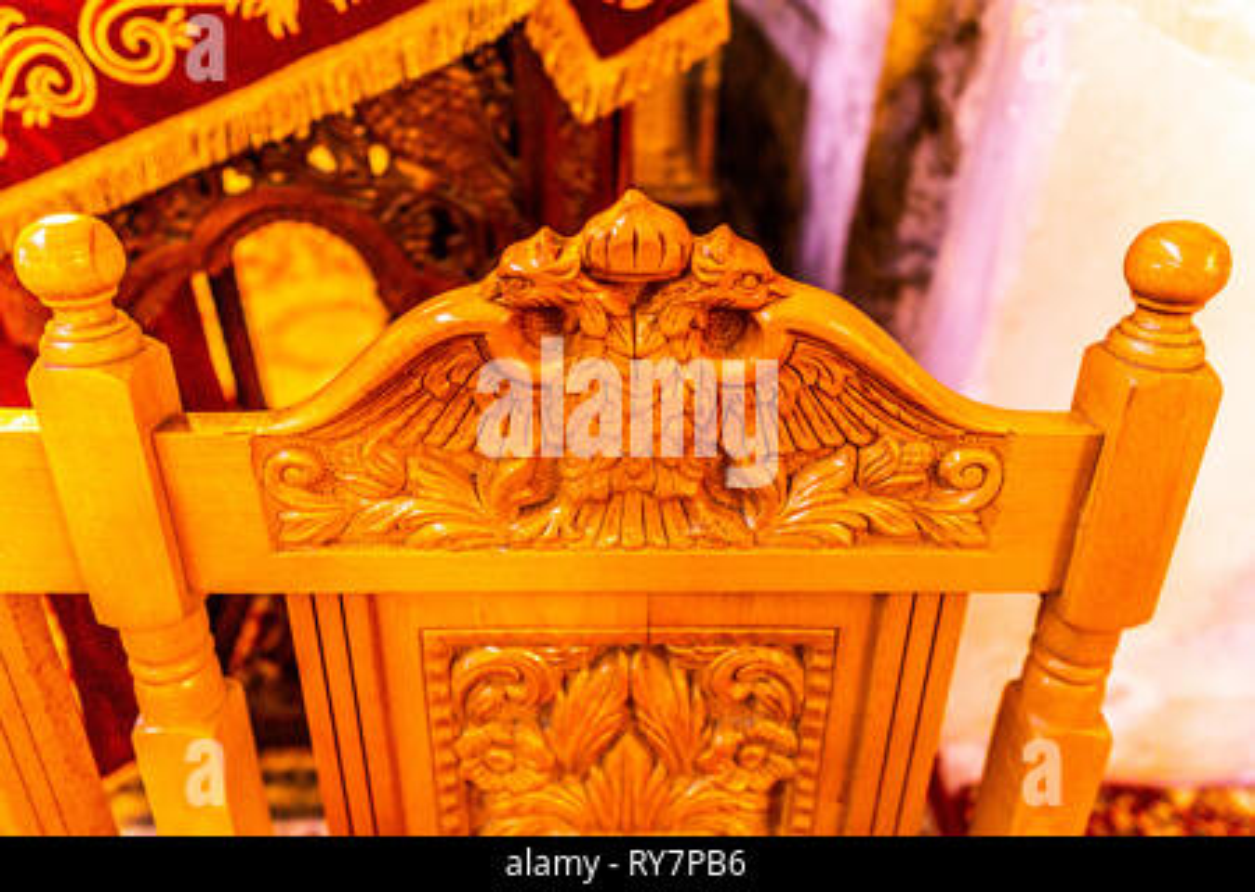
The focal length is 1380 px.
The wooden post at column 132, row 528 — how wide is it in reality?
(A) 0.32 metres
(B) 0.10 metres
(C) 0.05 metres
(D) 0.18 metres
C
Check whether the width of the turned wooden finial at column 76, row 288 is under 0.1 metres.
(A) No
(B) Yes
B
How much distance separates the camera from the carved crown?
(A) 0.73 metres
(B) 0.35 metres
A
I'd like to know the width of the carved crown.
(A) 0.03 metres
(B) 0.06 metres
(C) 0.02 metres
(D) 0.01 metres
B
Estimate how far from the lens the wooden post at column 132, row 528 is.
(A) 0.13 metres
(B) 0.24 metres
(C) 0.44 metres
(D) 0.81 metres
D
